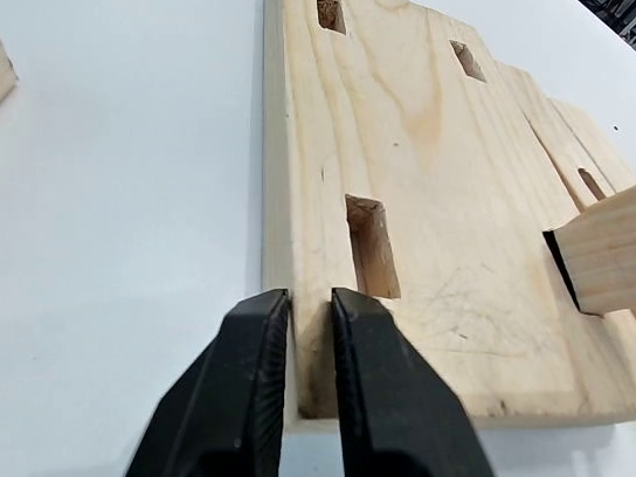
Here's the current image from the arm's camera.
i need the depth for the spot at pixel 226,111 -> 0.168 metres
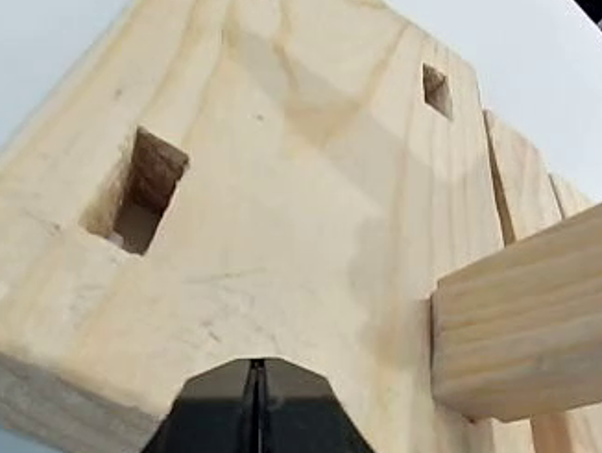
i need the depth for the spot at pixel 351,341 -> 0.118 metres
